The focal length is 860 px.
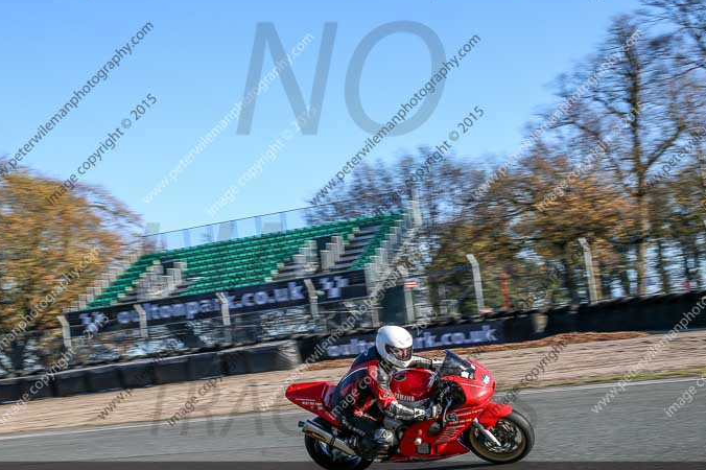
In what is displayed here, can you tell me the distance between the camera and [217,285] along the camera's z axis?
90.9 ft

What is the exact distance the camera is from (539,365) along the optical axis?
54.0ft

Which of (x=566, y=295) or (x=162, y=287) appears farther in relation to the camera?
(x=162, y=287)

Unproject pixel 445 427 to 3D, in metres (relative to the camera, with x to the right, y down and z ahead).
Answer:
(0.77, 1.60, 7.10)

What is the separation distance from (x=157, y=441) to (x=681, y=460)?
7633mm

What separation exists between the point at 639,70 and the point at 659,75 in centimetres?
63

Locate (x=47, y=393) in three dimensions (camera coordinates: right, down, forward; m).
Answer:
(-8.34, 4.32, 23.27)

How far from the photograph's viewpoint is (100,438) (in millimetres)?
13404

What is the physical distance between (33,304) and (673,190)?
2403cm

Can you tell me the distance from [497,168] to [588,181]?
3.54m

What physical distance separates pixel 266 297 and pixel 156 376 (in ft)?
13.3

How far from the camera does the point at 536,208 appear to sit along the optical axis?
88.2 ft

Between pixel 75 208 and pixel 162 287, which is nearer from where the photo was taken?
pixel 162 287

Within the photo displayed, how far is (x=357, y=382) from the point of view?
24.5 ft

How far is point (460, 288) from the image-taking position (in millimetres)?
20177

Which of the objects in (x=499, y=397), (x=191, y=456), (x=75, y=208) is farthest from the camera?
(x=75, y=208)

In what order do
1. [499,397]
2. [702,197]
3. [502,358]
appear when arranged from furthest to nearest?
[702,197] → [502,358] → [499,397]

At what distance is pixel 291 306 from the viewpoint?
2337 cm

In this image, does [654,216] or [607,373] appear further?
[654,216]

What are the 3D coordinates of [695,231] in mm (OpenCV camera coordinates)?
(7388, -77, 18583)

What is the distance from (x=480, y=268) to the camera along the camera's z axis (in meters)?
20.1

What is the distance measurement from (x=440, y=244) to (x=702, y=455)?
22.1 metres

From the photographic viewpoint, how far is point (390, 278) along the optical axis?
886 inches
